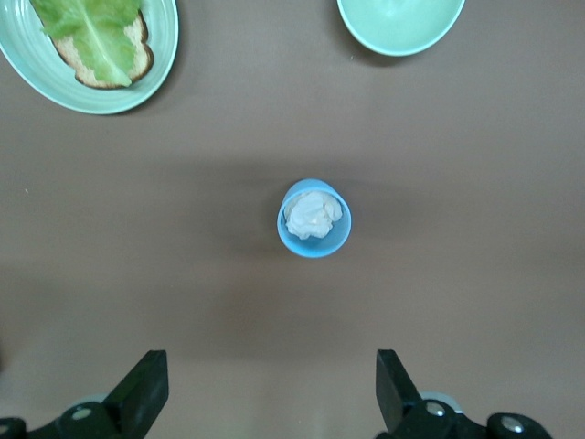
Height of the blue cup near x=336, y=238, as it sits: 0.090 m
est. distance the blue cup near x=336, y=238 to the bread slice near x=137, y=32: 0.319 m
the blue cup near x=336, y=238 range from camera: 0.406 m
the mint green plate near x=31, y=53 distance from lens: 0.394 m
